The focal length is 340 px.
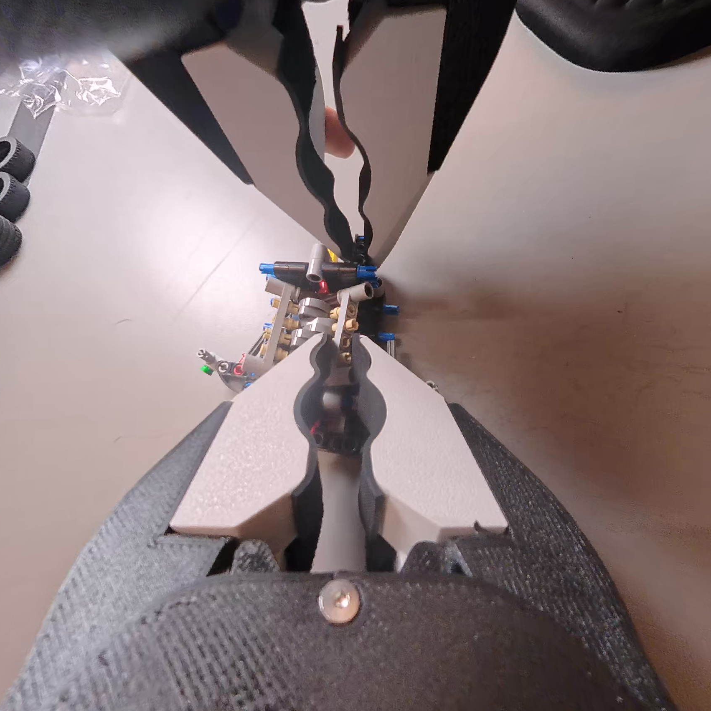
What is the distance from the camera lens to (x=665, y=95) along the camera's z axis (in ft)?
0.658

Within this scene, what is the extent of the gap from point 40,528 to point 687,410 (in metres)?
0.318

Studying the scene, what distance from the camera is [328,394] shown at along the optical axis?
147mm

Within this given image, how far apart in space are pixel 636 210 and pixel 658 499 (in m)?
0.139

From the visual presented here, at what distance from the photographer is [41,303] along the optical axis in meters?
0.229

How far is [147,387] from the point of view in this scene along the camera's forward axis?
0.192 m

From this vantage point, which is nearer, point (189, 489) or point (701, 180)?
point (189, 489)

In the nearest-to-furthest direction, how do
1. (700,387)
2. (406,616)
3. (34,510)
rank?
(406,616)
(700,387)
(34,510)

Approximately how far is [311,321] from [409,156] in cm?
7.7

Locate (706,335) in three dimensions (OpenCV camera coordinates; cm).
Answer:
(15.2, -0.8, 15.4)

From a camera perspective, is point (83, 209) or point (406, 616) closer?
point (406, 616)

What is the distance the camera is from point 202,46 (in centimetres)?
8.4

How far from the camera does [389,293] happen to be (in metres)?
0.187

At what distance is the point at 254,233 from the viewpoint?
0.717ft

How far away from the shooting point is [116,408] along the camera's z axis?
190mm

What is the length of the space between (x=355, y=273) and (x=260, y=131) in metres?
0.064

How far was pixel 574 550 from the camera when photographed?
0.061m

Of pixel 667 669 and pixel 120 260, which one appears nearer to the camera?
pixel 667 669

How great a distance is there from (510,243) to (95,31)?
17.8 centimetres

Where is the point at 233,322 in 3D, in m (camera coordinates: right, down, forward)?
(-0.073, -0.019, 0.197)

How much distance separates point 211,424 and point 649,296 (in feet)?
0.640

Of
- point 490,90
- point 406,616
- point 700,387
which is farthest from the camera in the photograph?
point 490,90

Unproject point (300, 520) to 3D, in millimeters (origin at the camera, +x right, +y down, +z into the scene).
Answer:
(-12, 36, 70)
